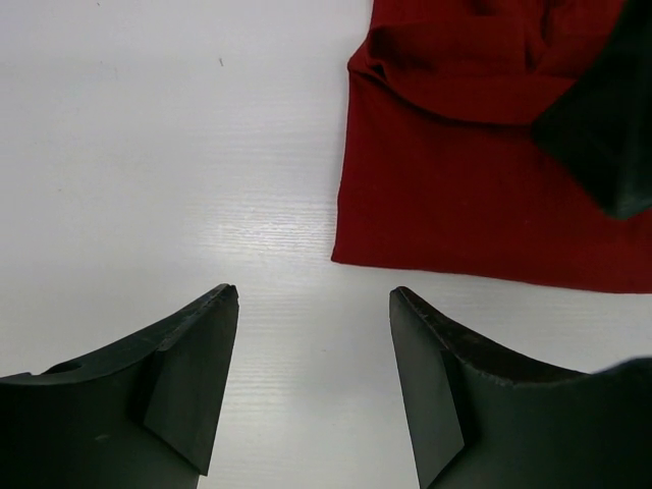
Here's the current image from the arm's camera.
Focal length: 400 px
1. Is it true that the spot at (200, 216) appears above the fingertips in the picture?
yes
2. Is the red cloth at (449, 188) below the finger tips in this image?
no
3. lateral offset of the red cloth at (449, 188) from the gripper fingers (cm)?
9.0 centimeters right
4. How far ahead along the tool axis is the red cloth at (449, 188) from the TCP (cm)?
12.4 centimeters
